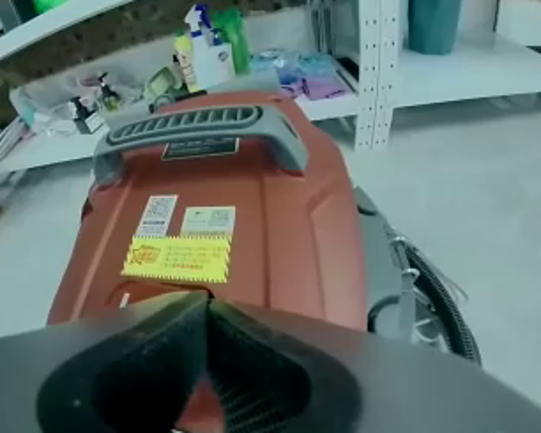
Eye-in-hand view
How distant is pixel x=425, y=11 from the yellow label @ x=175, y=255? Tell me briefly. approx 42.6 inches
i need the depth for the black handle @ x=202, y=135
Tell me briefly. About 5.4 inches from the camera.
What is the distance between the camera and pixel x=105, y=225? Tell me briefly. About 6.2 inches.
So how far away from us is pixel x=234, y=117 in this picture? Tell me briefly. Estimated at 5.7 inches.
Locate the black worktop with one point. The camera can't see the black worktop from here.
